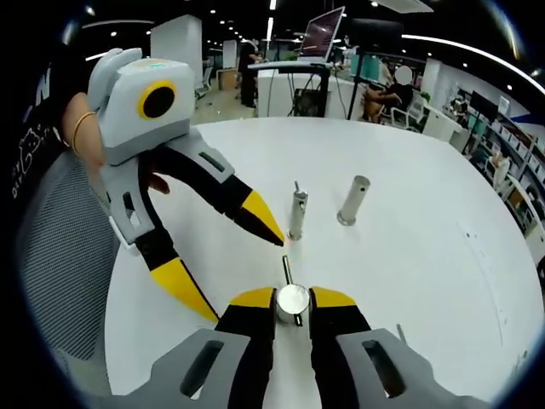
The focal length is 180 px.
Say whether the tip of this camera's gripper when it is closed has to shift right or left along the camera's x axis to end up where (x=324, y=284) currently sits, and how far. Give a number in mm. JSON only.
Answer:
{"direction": "right", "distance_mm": 37}

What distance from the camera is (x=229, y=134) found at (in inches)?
15.58

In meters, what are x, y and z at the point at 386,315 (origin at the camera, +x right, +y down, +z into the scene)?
(0.105, 0.109, 0.139)

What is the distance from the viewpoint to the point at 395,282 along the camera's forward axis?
16.5cm

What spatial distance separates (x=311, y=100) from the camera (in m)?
1.792

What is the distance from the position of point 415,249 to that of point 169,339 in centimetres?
30.9

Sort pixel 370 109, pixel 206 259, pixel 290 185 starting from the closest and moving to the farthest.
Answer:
pixel 206 259 → pixel 290 185 → pixel 370 109

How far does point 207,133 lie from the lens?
403 mm

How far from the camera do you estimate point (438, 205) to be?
25.9 centimetres

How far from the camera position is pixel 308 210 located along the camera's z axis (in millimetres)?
235

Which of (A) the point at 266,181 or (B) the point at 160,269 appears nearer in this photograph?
(B) the point at 160,269

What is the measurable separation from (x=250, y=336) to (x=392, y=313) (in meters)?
0.164

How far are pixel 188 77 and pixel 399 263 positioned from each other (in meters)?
0.272

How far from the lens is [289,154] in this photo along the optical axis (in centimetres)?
33.3

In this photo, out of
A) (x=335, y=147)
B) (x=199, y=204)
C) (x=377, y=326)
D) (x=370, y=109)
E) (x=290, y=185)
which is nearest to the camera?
(x=377, y=326)

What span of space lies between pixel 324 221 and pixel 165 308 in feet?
0.692

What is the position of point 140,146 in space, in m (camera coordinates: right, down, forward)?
(-0.100, -0.044, 0.091)

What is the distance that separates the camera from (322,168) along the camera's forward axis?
1.005 feet

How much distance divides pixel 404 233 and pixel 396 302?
104mm

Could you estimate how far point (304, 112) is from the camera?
75.09 inches

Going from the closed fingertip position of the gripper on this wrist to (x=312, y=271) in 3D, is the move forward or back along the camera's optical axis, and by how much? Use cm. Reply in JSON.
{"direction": "forward", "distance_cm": 5.2}

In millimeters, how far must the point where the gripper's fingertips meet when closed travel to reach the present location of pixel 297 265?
57

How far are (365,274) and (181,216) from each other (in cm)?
24.1

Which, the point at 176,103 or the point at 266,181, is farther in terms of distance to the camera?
the point at 266,181

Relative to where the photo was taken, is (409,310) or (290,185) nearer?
(409,310)

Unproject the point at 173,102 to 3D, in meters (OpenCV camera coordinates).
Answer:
(-0.071, -0.068, 0.085)

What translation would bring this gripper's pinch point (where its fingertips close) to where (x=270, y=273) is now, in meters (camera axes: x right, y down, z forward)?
(-0.018, 0.003, 0.049)
